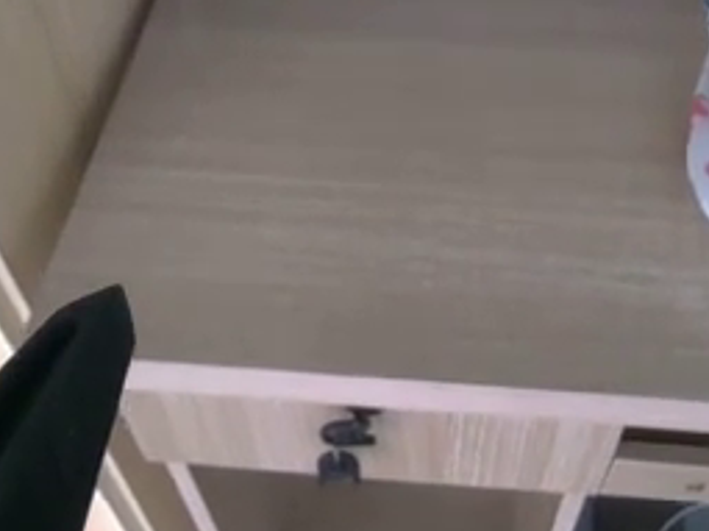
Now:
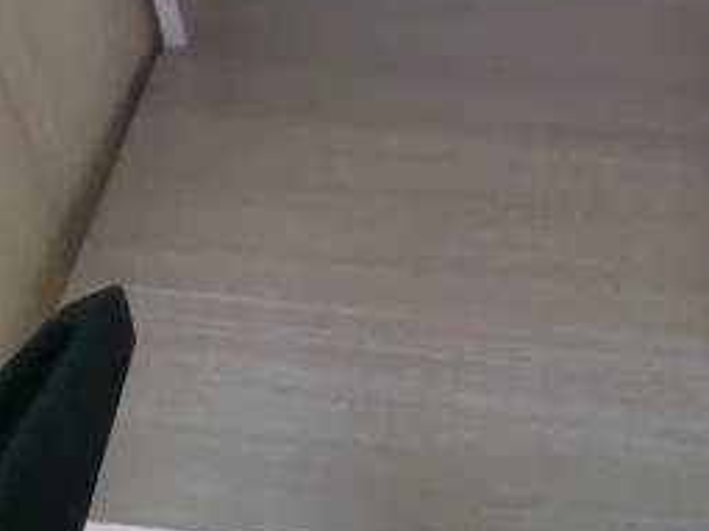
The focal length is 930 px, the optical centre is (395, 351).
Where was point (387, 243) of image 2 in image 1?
[376, 129]
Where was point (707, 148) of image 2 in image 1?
[666, 46]
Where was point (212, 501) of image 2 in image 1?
[224, 340]
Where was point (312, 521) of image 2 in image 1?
[313, 354]
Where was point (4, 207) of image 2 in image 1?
[30, 93]
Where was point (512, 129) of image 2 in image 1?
[488, 33]
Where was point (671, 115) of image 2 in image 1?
[633, 19]
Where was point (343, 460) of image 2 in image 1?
[339, 304]
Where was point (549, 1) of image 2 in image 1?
out of view
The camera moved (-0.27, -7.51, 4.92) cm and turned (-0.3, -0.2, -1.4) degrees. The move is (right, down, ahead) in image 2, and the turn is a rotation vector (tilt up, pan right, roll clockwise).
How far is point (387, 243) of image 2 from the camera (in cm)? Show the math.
In image 1: (376, 129)
Lens distortion: small
With the camera's turn undone = (376, 129) rotated by (0.3, 0.2, 1.4) degrees = (385, 124)
Shift in y = 124 − 243 = -119 px
Pixels from centre = 124 − 351 = -227 px
Depth = (focal length × move down − pixels from centre × move ahead) / shift = (930 × (-7.51) − (-227) × 4.92) / (-119) = (-6984.3 − (-1116.84)) / (-119) = -5867.46 / (-119) = 49.3 cm
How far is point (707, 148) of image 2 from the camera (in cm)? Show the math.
In image 1: (666, 46)
Lens distortion: small
With the camera's turn undone = (666, 46) rotated by (0.3, 0.2, 1.4) degrees = (677, 47)
Shift in y = 47 − 148 = -101 px
Pixels from centre = 47 − 351 = -304 px
Depth = (focal length × move down − pixels from centre × move ahead) / shift = (930 × (-7.51) − (-304) × 4.92) / (-101) = (-6984.3 − (-1495.68)) / (-101) = -5488.62 / (-101) = 54.3 cm
